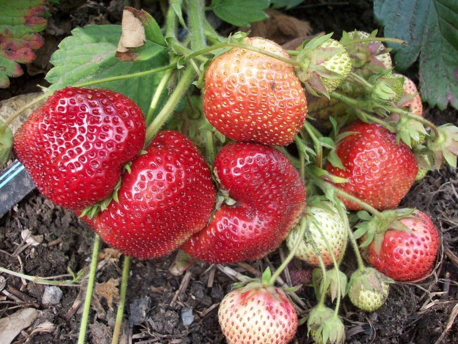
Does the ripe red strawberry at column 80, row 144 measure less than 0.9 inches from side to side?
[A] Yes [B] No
[B]
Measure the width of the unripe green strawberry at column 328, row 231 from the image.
0.8 inches
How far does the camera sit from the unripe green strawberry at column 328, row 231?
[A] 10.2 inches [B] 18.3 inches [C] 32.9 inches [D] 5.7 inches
[A]
